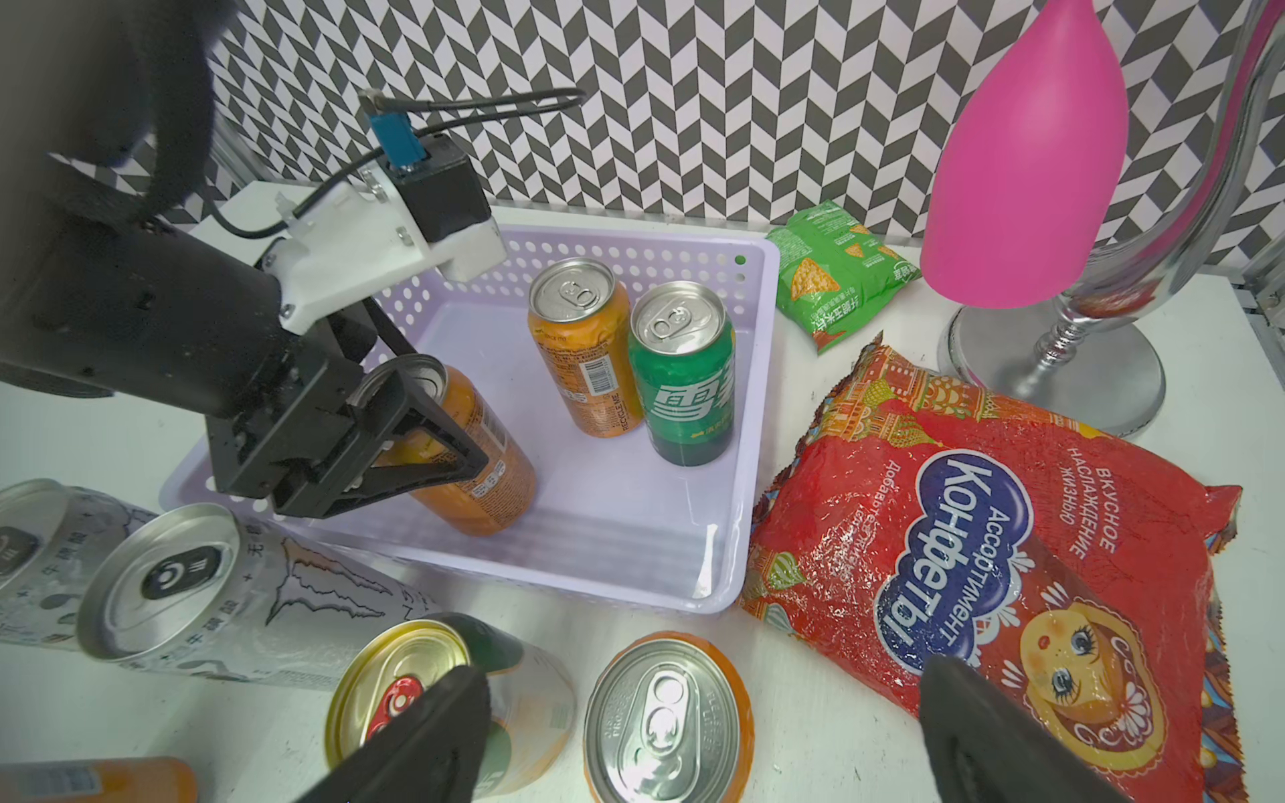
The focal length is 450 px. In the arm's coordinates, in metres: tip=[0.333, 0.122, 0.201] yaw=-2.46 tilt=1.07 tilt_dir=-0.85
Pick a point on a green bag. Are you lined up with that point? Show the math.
Green bag: pixel (834, 272)
Going straight down, the gripper lands at: (696, 710)
Error right in the picture ≈ 0.123 m
Error up in the picture ≈ 0.312 m
Picture right, in the arm's axes = (cos(yaw), sin(yaw)) = (cos(-2.46), sin(-2.46)) = (-0.777, -0.630)
Picture up, in the arm's axes = (-sin(yaw), cos(yaw)) = (0.630, -0.777)
Move = error right × picture right + error up × picture up = 0.123 × (-0.777, -0.630) + 0.312 × (0.630, -0.777) = (0.101, -0.320) m
New position = tip + move = (0.333, 0.122) + (0.101, -0.320) = (0.434, -0.198) m
Distance to move = √(0.101² + (-0.320)²) = 0.336 m
Lined up (within 0.02 m)? 0.336 ≥ 0.02, so no
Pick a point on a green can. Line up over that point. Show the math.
Green can: pixel (684, 376)
Going straight down, the gripper lands at: (696, 710)
Error right in the picture ≈ -0.003 m
Error up in the picture ≈ 0.152 m
Picture right, in the arm's axes = (cos(yaw), sin(yaw)) = (cos(-2.46), sin(-2.46)) = (-0.777, -0.630)
Picture up, in the arm's axes = (-sin(yaw), cos(yaw)) = (0.630, -0.777)
Move = error right × picture right + error up × picture up = -0.003 × (-0.777, -0.630) + 0.152 × (0.630, -0.777) = (0.098, -0.116) m
New position = tip + move = (0.333, 0.122) + (0.098, -0.116) = (0.431, 0.006) m
Distance to move = √(0.098² + (-0.116)²) = 0.152 m
Already lined up (within 0.02 m)? 0.152 ≥ 0.02, so no
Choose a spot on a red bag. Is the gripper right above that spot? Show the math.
Red bag: pixel (973, 543)
Going straight down, the gripper lands at: (696, 710)
Error right in the picture ≈ 0.152 m
Error up in the picture ≈ 0.080 m
Picture right, in the arm's axes = (cos(yaw), sin(yaw)) = (cos(-2.46), sin(-2.46)) = (-0.777, -0.630)
Picture up, in the arm's axes = (-sin(yaw), cos(yaw)) = (0.630, -0.777)
Move = error right × picture right + error up × picture up = 0.152 × (-0.777, -0.630) + 0.080 × (0.630, -0.777) = (-0.068, -0.158) m
New position = tip + move = (0.333, 0.122) + (-0.068, -0.158) = (0.265, -0.036) m
Distance to move = √((-0.068)² + (-0.158)²) = 0.172 m
Lined up (within 0.02 m)? 0.172 ≥ 0.02, so no
